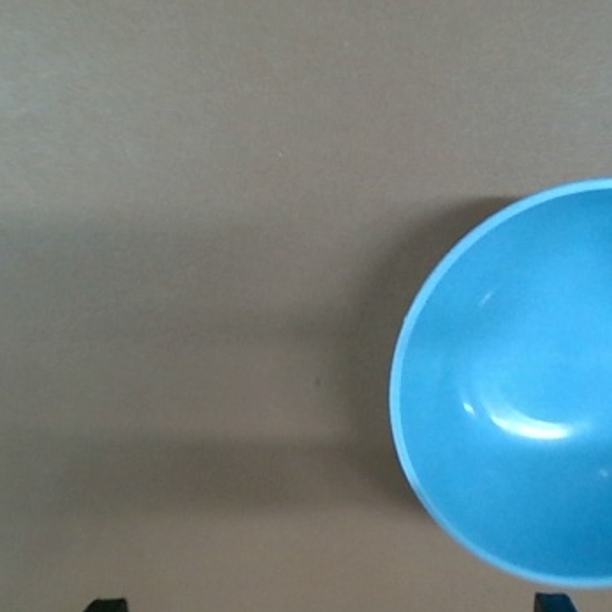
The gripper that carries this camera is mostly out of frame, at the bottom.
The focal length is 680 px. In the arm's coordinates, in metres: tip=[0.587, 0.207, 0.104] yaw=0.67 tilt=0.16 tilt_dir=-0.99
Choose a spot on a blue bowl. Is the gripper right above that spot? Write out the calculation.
Blue bowl: pixel (605, 380)
Where the gripper would land: (356, 433)
Gap right in the image ≈ 0.098 m
Gap up in the image ≈ 0.023 m
Image right, in the arm's axes = (cos(yaw), sin(yaw)) = (cos(0.67), sin(0.67)) = (0.784, 0.621)
Image up, in the arm's axes = (-sin(yaw), cos(yaw)) = (-0.621, 0.784)
Move = gap right × image right + gap up × image up = 0.098 × (0.784, 0.621) + 0.023 × (-0.621, 0.784) = (0.063, 0.079) m
Target = tip + move = (0.587, 0.207) + (0.063, 0.079) = (0.650, 0.286) m
Length of the move = √(0.063² + 0.079²) = 0.101 m
Lined up (within 0.02 m)? 0.101 ≥ 0.02, so no
